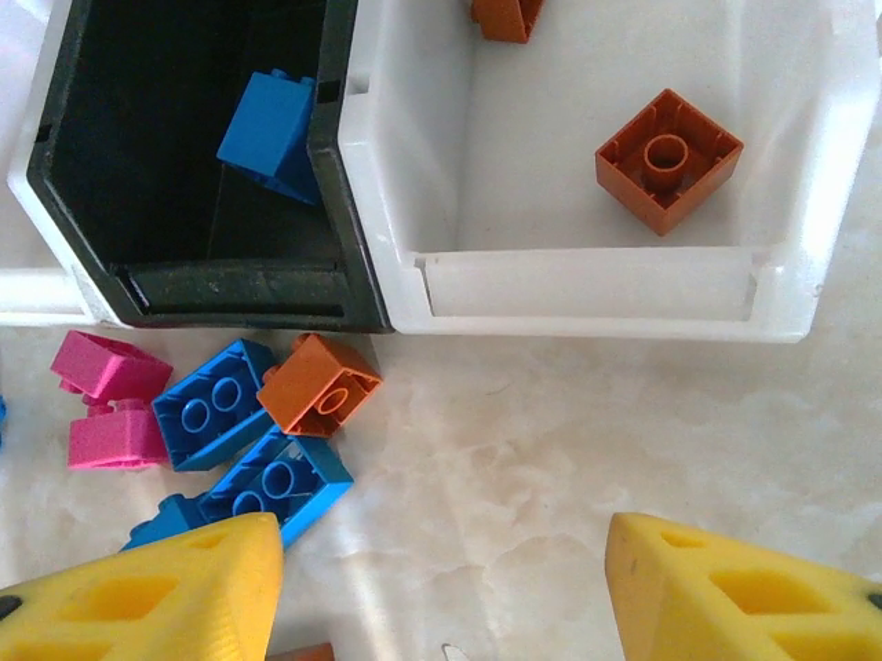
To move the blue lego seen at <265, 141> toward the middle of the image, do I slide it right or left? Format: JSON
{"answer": "right"}

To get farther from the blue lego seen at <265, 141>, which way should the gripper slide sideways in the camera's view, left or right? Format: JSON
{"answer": "right"}

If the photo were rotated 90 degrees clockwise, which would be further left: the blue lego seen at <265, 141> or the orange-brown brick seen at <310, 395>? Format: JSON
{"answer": "the orange-brown brick"}

